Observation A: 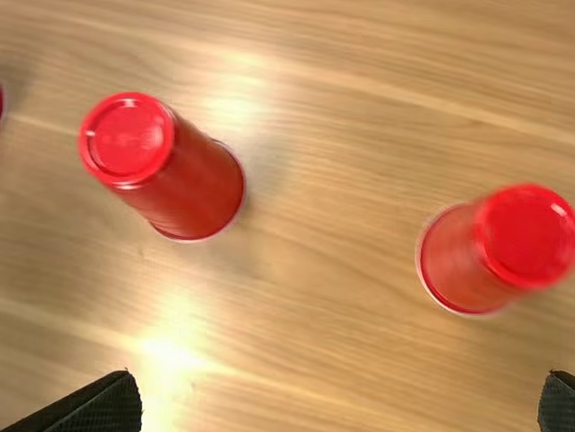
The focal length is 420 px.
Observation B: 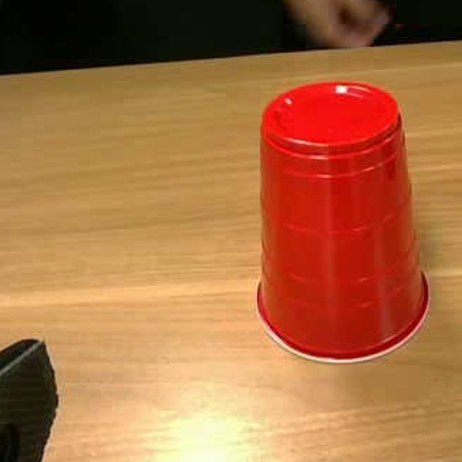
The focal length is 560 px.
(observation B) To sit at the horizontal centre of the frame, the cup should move left.
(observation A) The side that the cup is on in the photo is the left.
